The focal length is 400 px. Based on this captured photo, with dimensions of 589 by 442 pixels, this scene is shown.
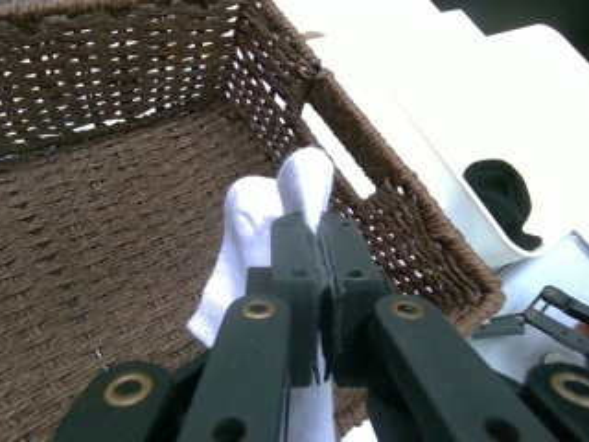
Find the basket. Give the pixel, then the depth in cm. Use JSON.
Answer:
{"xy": [21, 267], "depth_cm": 25.0}

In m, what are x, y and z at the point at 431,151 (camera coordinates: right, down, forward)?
(0.110, -0.056, 0.327)

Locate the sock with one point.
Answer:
[288,197]

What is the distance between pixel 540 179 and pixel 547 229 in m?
0.120

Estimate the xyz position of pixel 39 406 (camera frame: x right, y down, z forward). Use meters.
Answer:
(-0.148, 0.107, 0.222)

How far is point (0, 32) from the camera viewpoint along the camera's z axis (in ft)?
0.665

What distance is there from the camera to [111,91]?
28.4cm

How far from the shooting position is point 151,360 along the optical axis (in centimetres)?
25.2

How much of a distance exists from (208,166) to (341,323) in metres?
0.269

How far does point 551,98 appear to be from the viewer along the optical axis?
0.499 m

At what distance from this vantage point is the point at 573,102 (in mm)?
483

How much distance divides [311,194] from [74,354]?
0.206m

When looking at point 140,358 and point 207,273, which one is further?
point 207,273

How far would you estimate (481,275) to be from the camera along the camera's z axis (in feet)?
0.726

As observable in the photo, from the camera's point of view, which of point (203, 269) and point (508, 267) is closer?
point (203, 269)

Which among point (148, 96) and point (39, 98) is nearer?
point (39, 98)

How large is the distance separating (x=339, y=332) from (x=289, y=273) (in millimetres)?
15

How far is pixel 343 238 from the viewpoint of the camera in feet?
0.320

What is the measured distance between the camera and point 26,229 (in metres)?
0.261
